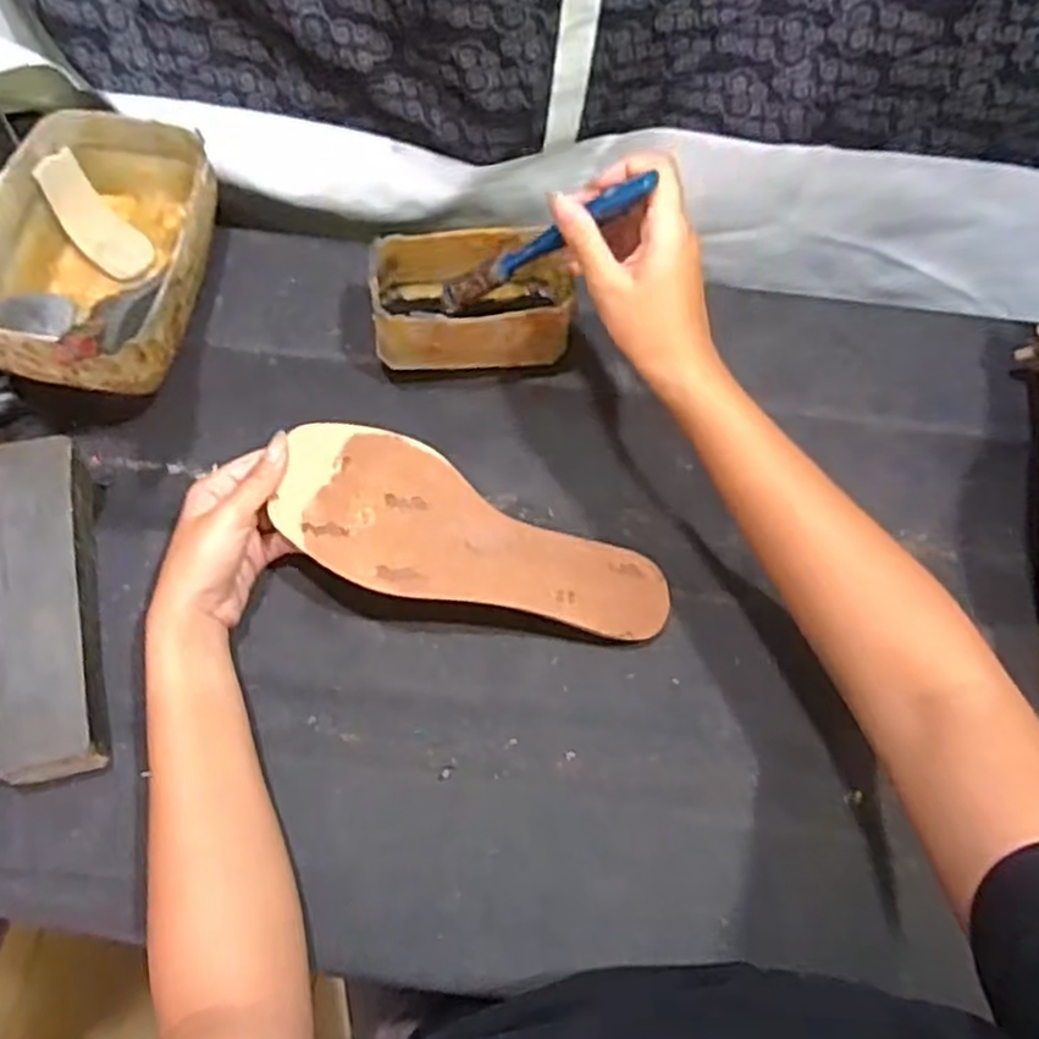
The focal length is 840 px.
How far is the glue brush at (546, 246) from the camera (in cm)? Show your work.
Opposite edges: (442, 304), (659, 176)
Real size across the line of sight ~ 14.5 cm
Size in pixels = sqrt((659 - 442)**2 + (304 - 176)**2) = 252 px
Distance from the camera = focal length * real size / size in pixels = 840 * 14.5 / 252 = 48.3 cm
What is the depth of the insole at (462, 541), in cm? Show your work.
Opposite edges: (282, 477), (671, 606)
Real size across the line of sight ~ 23.2 cm
Size in pixels = sqrt((671 - 282)**2 + (606 - 477)**2) = 410 px
Distance from the camera = focal length * real size / size in pixels = 840 * 23.2 / 410 = 47.5 cm
